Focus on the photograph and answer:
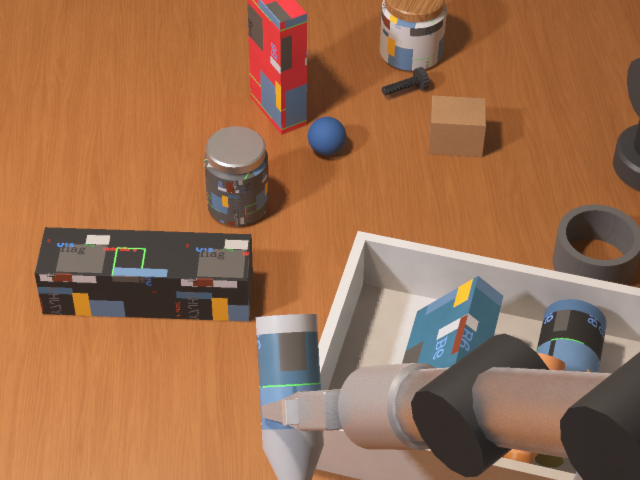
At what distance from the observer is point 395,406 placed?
1.095m

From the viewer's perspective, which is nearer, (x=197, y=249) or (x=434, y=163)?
(x=197, y=249)

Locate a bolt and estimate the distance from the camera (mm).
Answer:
(416, 80), 1835 mm

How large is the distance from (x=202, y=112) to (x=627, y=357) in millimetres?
613

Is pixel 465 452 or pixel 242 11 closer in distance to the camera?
pixel 465 452

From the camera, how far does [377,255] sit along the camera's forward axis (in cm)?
158.2

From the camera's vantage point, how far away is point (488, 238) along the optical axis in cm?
167.5

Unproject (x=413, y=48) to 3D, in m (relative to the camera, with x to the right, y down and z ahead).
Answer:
(0.118, -0.242, 1.839)

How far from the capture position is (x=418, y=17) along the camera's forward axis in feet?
5.930

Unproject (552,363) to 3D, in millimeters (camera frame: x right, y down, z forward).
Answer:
(225, 119, 1406)

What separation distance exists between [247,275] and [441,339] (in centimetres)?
22.0

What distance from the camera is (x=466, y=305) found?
4.856 feet

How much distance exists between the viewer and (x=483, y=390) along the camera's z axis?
100.2 cm

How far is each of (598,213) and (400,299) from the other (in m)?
0.248

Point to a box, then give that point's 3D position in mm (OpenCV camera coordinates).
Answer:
(278,61), at (-49, -210, 1709)

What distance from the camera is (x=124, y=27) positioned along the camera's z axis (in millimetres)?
1929

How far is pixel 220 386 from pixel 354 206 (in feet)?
0.991

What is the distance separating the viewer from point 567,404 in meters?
0.893

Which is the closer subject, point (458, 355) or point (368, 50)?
point (458, 355)
